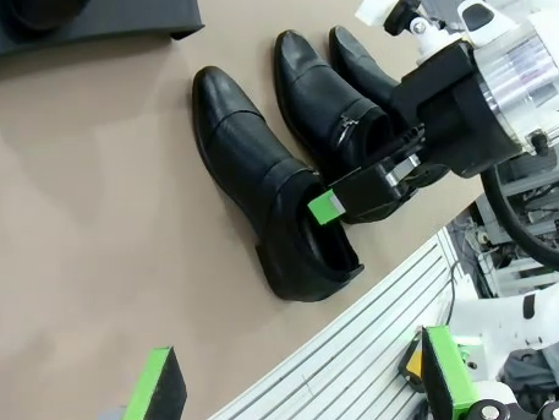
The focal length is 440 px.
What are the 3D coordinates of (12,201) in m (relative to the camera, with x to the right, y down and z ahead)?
(-0.229, -0.009, 0.335)

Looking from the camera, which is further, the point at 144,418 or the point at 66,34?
the point at 66,34

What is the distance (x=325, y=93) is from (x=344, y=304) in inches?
10.33

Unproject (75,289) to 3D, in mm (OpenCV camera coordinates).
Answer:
(-177, 67, 353)

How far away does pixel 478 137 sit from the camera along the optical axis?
0.919ft

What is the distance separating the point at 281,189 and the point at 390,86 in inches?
11.53

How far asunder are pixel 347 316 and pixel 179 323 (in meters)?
0.39

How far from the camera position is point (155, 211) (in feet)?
1.38

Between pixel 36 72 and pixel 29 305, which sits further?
pixel 36 72

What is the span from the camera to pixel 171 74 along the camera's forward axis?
464 millimetres

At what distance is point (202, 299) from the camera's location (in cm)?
42.8

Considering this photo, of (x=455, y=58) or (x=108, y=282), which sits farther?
(x=108, y=282)

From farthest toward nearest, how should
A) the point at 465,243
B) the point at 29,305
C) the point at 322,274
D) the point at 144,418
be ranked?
the point at 465,243 → the point at 322,274 → the point at 29,305 → the point at 144,418

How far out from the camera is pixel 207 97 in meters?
0.45

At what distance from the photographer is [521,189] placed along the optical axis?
230.4 cm

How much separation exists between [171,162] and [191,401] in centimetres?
23.6

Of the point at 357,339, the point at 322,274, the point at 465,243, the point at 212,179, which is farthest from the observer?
the point at 465,243

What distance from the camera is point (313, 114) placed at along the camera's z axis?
1.743 ft

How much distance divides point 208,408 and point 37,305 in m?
0.19

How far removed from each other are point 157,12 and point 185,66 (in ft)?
0.31

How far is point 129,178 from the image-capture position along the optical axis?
0.41 m

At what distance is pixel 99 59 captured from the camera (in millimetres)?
413

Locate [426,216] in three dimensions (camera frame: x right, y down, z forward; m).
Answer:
(0.240, 0.009, 0.702)
